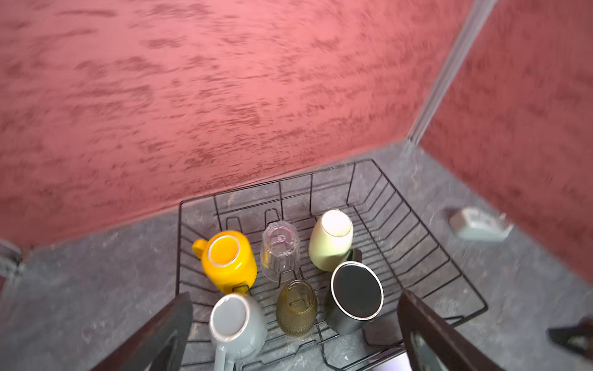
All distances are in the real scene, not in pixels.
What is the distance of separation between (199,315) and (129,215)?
0.31 m

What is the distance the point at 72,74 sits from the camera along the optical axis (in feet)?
1.03

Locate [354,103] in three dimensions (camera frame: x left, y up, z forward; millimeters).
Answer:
(-171, 214, 592)

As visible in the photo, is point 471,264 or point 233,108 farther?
point 471,264

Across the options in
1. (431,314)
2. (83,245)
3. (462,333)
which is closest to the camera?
(431,314)

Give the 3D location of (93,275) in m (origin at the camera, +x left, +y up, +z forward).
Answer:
(0.412, -0.175, 0.425)

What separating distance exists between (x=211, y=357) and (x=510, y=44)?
0.93m

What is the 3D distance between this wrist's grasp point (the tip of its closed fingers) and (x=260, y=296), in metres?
0.36

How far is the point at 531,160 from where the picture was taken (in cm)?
54.5

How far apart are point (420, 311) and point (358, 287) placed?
10.46 inches

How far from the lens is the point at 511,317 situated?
1.362ft

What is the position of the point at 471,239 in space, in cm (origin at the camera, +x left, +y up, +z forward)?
(-44.6, -13.0, 52.1)

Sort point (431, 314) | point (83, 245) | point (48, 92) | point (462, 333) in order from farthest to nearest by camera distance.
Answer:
point (83, 245) > point (462, 333) > point (48, 92) > point (431, 314)

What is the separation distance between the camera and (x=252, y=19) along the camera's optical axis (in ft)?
1.18

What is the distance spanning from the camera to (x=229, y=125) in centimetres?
47.4

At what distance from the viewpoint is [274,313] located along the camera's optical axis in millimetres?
395

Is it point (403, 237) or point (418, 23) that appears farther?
point (418, 23)

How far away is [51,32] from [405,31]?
661 millimetres

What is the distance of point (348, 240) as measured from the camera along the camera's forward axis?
0.37 m

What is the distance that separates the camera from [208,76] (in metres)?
0.39

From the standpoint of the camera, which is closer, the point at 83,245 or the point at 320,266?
the point at 320,266

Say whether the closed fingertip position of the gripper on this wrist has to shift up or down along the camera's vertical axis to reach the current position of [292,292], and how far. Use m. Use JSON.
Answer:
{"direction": "down", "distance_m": 0.107}

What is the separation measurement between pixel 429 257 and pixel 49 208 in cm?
84.0

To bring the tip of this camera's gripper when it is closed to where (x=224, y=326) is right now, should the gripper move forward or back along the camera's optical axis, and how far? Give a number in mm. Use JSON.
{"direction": "forward", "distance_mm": 177}

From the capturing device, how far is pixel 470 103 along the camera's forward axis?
63.6 cm

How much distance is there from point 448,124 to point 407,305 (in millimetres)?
820

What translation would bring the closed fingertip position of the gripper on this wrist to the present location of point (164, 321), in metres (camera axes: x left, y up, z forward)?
(0.047, 0.004, -0.020)
